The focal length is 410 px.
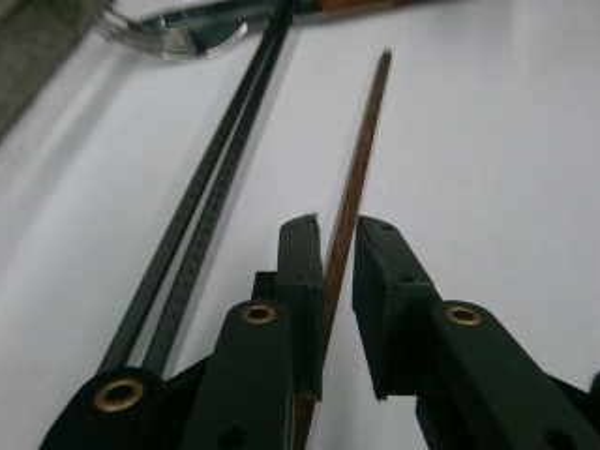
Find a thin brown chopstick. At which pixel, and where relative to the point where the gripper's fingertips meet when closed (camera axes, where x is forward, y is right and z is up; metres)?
[368, 132], offset (0.059, 0.019, 0.047)

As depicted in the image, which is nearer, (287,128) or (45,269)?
(45,269)

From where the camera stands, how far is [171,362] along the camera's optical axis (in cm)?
12.3

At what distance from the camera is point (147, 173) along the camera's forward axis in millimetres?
157

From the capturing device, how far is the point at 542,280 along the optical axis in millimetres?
145

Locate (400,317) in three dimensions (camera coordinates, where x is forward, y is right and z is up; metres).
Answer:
(0.065, 0.016, -0.015)

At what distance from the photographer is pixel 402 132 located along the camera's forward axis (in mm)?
176

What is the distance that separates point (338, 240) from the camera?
14.6 centimetres

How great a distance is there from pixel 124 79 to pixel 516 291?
0.181 meters

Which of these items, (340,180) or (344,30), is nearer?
(340,180)

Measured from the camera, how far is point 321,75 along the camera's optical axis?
19.0cm

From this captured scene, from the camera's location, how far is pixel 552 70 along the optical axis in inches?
7.97

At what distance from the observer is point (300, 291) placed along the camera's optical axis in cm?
7.2

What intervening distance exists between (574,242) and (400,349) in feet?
0.406

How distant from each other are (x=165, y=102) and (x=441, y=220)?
4.91 inches

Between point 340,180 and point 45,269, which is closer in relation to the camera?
point 45,269

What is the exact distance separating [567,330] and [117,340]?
0.477 feet

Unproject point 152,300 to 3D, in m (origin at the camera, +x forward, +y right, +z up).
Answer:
(0.130, -0.047, -0.024)
